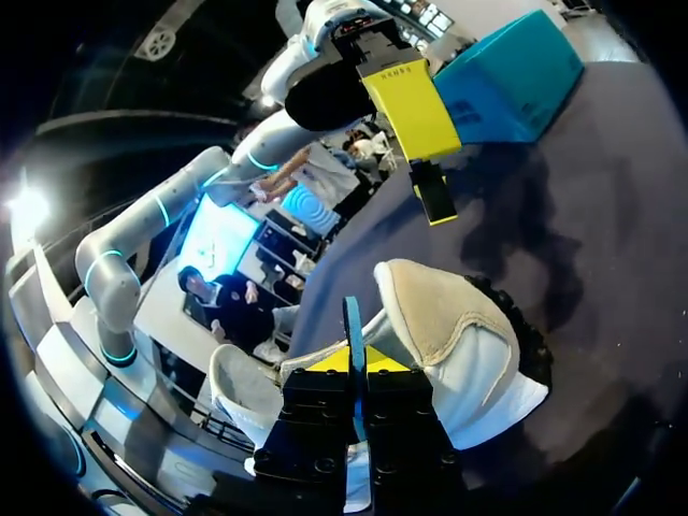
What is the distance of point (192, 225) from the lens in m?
1.784

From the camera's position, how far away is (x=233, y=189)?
18.20 inches

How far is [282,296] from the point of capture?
343.2 centimetres

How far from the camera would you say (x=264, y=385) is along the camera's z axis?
12.9cm

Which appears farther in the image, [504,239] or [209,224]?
[209,224]

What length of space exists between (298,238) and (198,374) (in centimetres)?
338.2

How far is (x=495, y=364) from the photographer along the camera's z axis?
0.261 feet

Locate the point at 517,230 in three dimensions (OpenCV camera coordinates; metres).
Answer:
(0.152, -0.032, 0.178)

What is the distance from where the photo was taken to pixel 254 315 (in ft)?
5.654

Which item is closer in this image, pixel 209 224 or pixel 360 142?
pixel 209 224

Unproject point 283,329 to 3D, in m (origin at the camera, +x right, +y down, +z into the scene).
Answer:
(-0.659, 0.564, 1.830)

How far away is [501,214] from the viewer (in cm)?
20.9

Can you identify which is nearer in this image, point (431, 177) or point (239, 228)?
point (431, 177)

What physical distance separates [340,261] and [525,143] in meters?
0.524

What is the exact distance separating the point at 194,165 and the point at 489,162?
0.622 m

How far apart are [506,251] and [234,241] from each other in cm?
217.0

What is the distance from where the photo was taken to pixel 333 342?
1.210 feet

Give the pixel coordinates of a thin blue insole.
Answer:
[352, 321]
